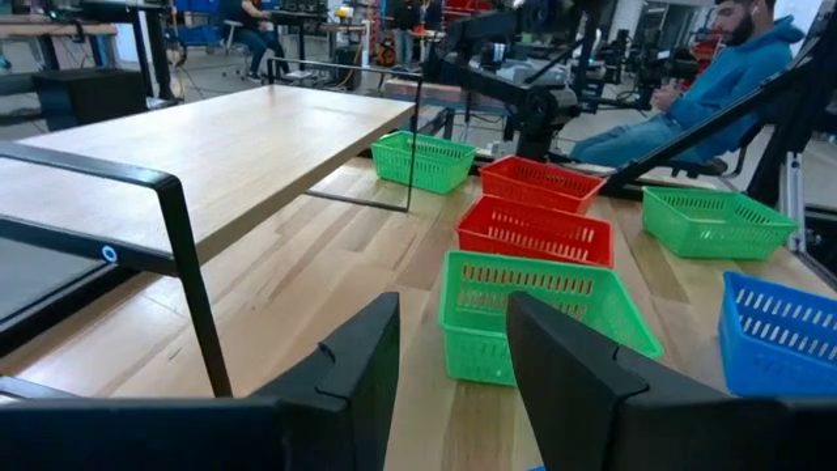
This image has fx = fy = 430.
Is the gripper to the right or left of the green basket at x=585, y=292 in the image? Return JSON. Answer: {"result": "left"}
Along the camera's axes, how far is it from the red basket at x=506, y=228 to the green basket at x=585, y=292 in each of left/right, up/down and forward/back? (Unit: m) Use signs: + is left and down and forward. Return JSON. Answer: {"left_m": -0.042, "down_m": 0.061, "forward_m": -0.139}
